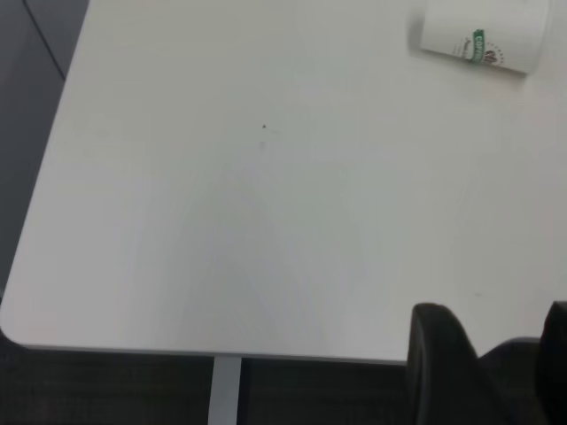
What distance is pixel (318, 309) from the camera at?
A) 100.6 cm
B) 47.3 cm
B)
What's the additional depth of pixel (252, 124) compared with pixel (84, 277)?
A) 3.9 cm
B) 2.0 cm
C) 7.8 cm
C)
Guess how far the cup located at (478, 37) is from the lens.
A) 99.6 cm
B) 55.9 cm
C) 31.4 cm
B)
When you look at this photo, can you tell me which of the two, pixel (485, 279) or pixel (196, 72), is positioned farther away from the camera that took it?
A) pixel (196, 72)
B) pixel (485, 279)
A)
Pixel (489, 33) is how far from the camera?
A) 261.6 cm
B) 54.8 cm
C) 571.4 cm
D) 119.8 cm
B)
